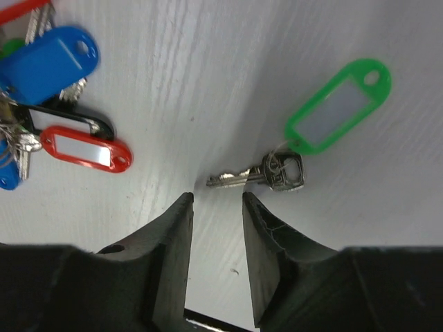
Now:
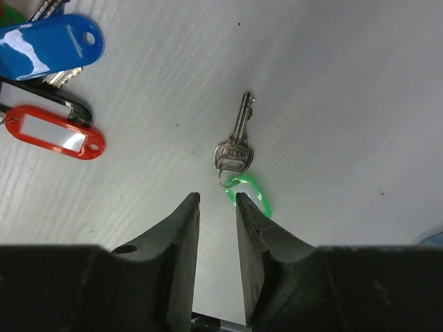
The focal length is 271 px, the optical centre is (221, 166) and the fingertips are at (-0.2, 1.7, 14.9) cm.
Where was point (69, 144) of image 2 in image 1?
[99, 159]
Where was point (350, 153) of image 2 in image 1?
out of view
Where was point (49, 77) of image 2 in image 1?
[62, 95]
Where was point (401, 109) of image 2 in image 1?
out of view
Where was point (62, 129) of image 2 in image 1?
[88, 145]
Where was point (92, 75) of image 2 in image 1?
[98, 85]
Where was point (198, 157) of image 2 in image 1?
[225, 152]
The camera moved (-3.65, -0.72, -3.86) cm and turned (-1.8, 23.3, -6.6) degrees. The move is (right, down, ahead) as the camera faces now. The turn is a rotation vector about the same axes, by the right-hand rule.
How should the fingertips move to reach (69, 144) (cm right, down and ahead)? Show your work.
In image 1: (99, 159)
Lens distortion: small
Without the rotation = (99, 159) rotated by (1.8, -23.3, 6.6) degrees = (-72, 120)
Shift in x = -72 - 69 = -141 px
Pixels from centre = -72 - 221 = -293 px
Depth = (focal length · move right - pixels from centre · move ahead) / shift = (271 · (-3.65) - (-293) · (-3.86)) / (-141) = (-989.15 - 1130.98) / (-141) = -2120.13 / (-141) = 15.0 cm
Right of the camera = (x - centre x) · depth / focal length = (69 - 221) · 15.0 / 271 = -8.4 cm
Down from the camera = (y - centre y) · depth / focal length = (144 - 166) · 15.0 / 271 = -1.2 cm
Offset = (right, down, depth) - fingertips = (-8.4, -1.2, 15.0) - (-0.2, 1.7, 14.9) = (-8.2, -2.9, 0.1) cm
If I closed now, would that point be between the fingertips? no
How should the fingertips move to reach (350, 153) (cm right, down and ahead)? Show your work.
In image 1: out of view, so can't triangulate
Depth ≈ 17.8 cm
Right of the camera = (x - centre x) · depth / focal length = (350 - 221) · 17.8 / 271 = 8.5 cm
Down from the camera = (y - centre y) · depth / focal length = (153 - 166) · 17.8 / 271 = -0.9 cm
Offset = (right, down, depth) - fingertips = (8.5, -0.9, 17.8) - (-0.2, 1.7, 14.9) = (8.7, -2.6, 2.9) cm
If I closed now, would that point be between the fingertips? no
